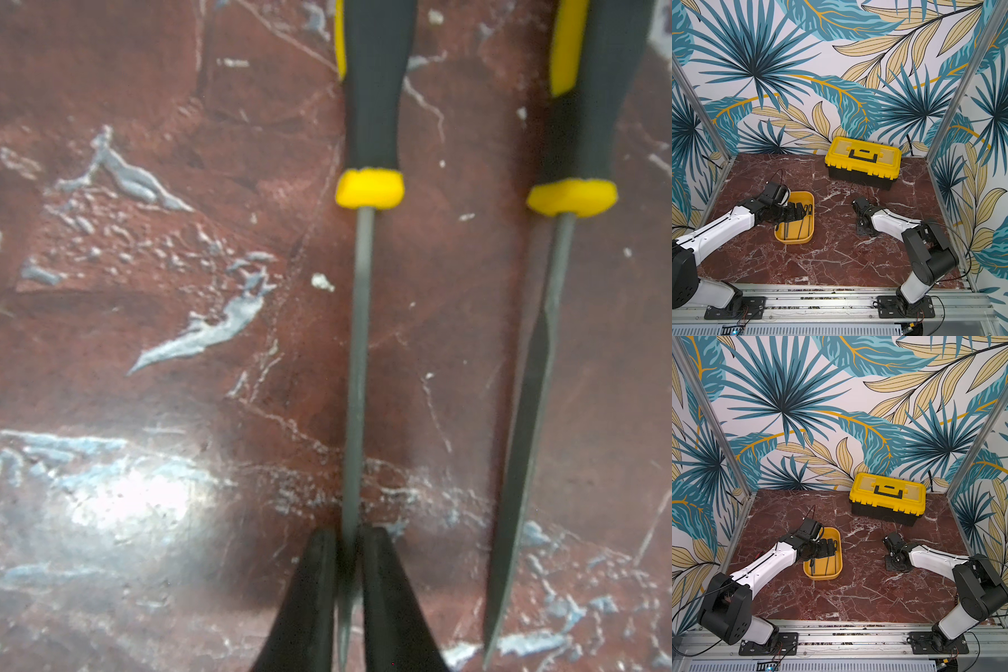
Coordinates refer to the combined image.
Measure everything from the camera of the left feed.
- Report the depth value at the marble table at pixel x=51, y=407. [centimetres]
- about 9.0 centimetres
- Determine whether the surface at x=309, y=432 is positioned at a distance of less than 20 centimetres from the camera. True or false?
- true
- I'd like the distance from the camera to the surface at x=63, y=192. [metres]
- about 0.083 metres
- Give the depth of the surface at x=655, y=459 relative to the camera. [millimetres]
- about 103 millimetres
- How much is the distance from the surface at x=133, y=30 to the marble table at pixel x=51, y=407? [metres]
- about 0.080 metres
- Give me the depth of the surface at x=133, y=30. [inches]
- about 3.1 inches
